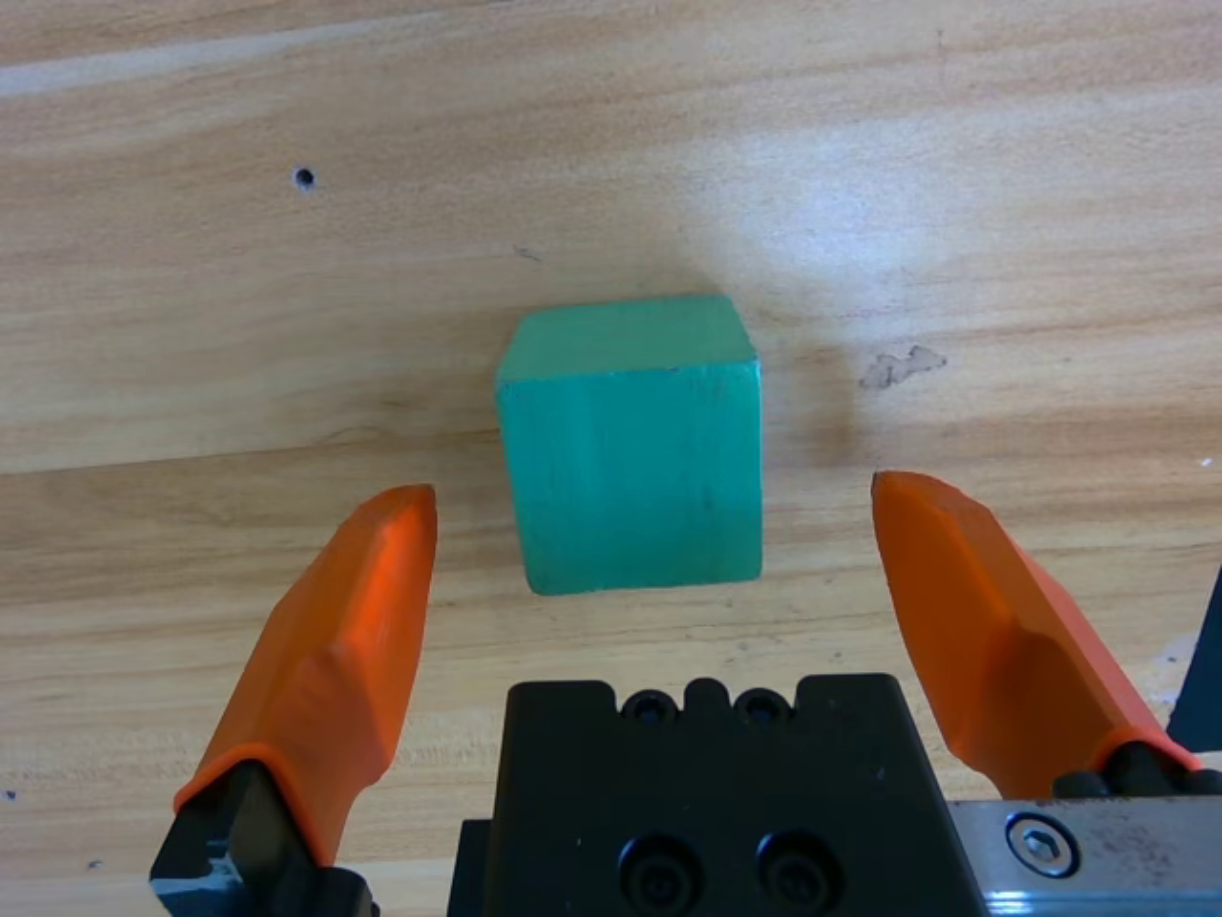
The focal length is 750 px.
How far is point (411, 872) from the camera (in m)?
0.23
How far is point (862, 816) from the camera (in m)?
0.06
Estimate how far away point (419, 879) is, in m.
0.23
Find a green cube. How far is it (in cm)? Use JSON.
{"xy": [625, 400], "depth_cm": 11.4}
